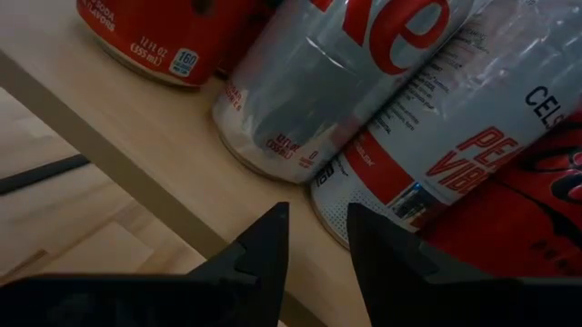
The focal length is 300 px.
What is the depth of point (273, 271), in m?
0.070
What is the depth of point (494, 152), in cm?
10.8
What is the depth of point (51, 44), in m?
0.107
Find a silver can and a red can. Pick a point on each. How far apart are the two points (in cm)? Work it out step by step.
Silver can: pixel (494, 91), depth ≈ 9.9 cm
Red can: pixel (168, 36), depth ≈ 11.9 cm
Gap in the image plane ≈ 12.2 cm
Depth gap = 11.9 − 9.9 = 2.0 cm
Distance = √(gap in the image plane² + depth gap²) = √(12.2² + 2.0²) = 12.4 cm
